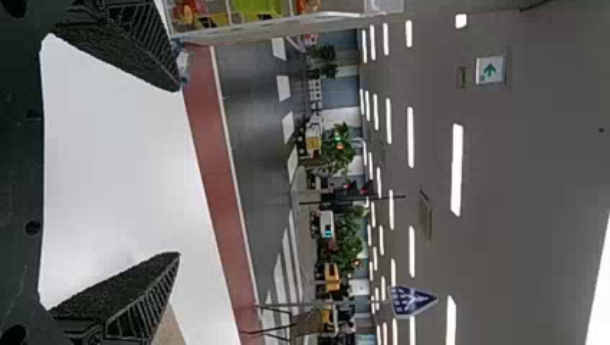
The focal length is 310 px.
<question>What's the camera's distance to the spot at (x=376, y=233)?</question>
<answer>8.69 meters</answer>
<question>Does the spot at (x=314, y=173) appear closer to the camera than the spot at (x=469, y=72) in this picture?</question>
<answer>no</answer>
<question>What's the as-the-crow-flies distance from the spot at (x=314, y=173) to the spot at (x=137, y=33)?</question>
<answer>8.29 meters</answer>
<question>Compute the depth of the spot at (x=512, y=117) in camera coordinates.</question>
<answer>2.89 meters</answer>
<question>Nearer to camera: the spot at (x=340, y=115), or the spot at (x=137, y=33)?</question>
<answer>the spot at (x=137, y=33)</answer>
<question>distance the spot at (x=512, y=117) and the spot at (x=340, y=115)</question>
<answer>5.92 meters</answer>
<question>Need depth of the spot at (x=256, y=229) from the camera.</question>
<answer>3.95 meters</answer>
